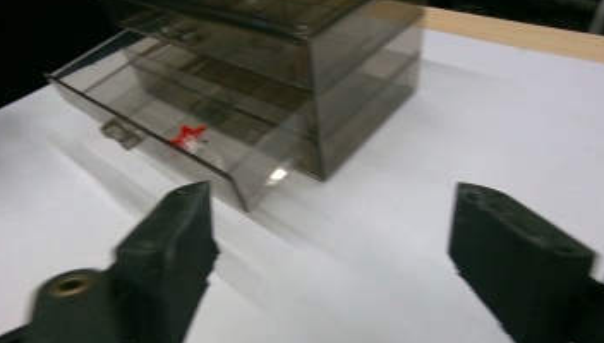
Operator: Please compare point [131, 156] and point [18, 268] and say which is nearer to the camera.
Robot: point [18, 268]
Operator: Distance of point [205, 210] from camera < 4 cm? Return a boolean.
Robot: false
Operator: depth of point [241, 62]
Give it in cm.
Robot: approx. 23.5 cm
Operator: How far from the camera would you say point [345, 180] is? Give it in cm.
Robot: approx. 25.9 cm
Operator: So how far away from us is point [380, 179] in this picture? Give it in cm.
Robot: approx. 25.6 cm
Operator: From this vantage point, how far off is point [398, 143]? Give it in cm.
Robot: approx. 27.9 cm
